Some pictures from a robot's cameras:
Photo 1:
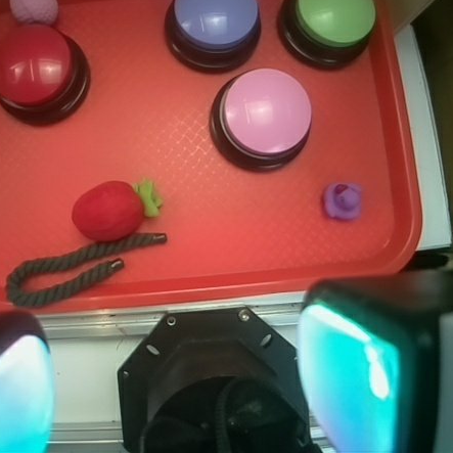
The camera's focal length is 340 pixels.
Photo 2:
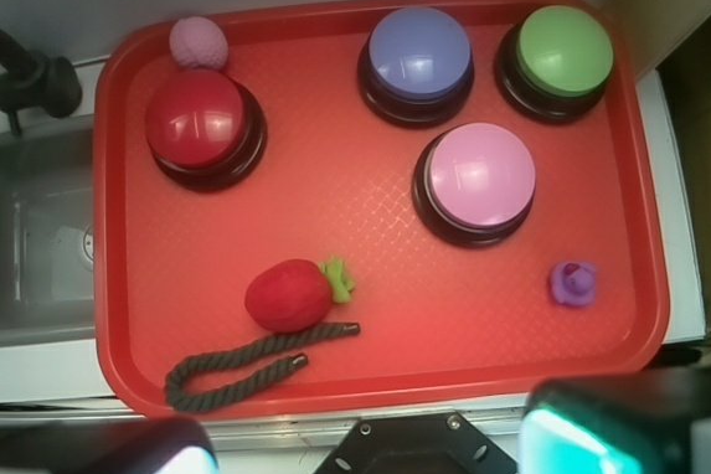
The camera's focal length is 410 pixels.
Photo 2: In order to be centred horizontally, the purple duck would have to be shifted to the left.
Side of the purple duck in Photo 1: right.
